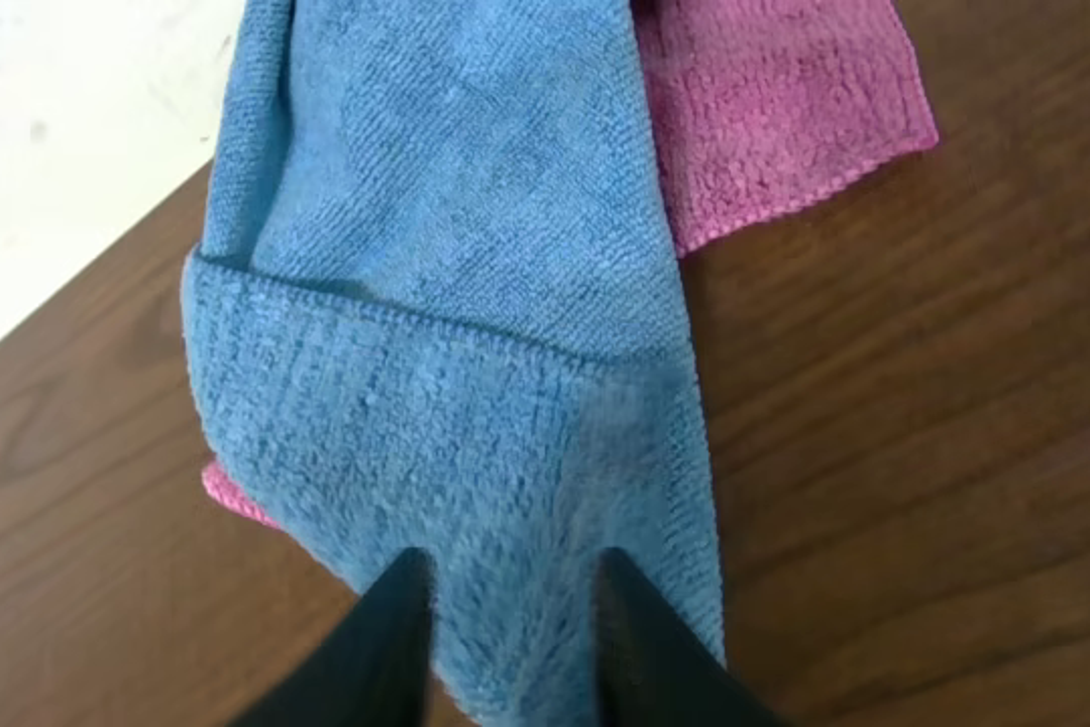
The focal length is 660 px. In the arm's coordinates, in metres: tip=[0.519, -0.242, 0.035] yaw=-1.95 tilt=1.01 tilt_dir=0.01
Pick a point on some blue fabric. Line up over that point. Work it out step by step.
Blue fabric: pixel (441, 356)
Going straight down, the gripper lands at: (567, 614)
Gap right in the picture: about -0.026 m
Gap up in the picture: about 0.052 m
Picture right, in the arm's axes = (cos(yaw), sin(yaw)) = (cos(-1.95), sin(-1.95)) = (-0.370, -0.929)
Picture up, in the arm's axes = (-sin(yaw), cos(yaw)) = (0.929, -0.370)
Move = gap right * picture right + gap up * picture up = -0.026 * (-0.370, -0.929) + 0.052 * (0.929, -0.370) = (0.058, 0.005) m
New position = tip + move = (0.519, -0.242) + (0.058, 0.005) = (0.577, -0.237) m
Length of the move = sqrt(0.058^2 + 0.005^2) = 0.058 m
Lined up before moving (within 0.02 m)? 0.058 >= 0.02, so no
